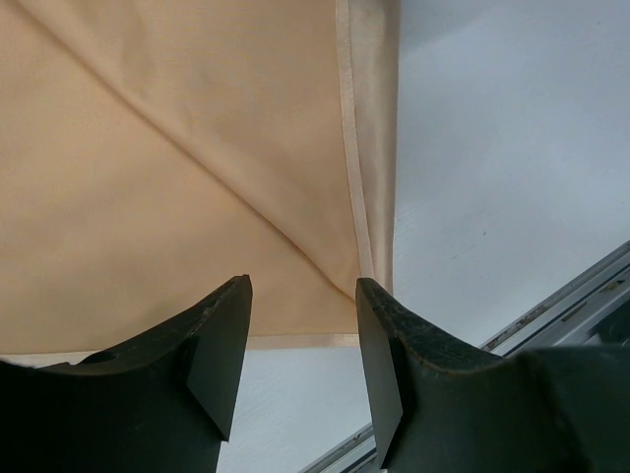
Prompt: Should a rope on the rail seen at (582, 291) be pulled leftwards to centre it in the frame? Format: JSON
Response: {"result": "yes"}

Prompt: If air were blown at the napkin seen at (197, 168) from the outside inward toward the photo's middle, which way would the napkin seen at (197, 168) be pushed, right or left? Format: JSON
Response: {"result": "right"}

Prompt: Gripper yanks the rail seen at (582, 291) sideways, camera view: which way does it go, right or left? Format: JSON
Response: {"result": "left"}

